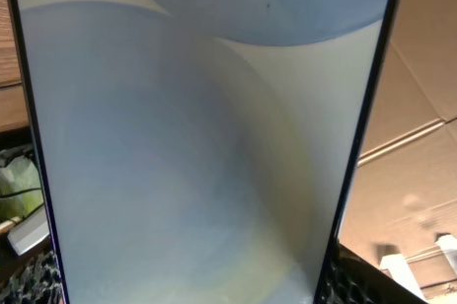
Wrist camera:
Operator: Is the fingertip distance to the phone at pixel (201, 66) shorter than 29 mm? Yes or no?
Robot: no
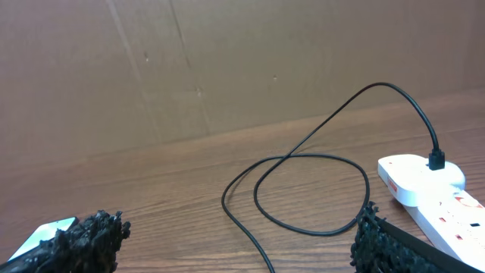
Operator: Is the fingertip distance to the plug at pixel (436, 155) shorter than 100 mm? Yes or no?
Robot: no
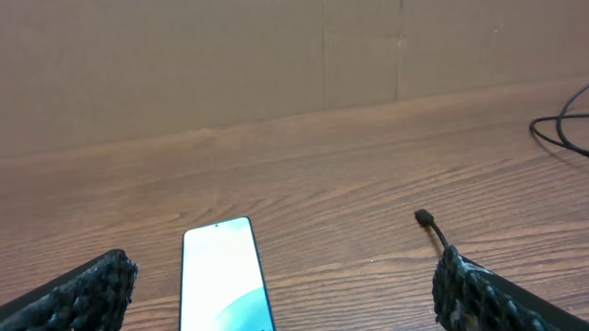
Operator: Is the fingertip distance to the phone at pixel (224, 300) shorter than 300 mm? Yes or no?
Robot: yes
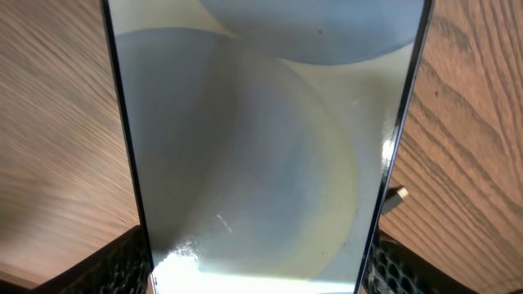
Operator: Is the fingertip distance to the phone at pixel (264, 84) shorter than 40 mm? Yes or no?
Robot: no
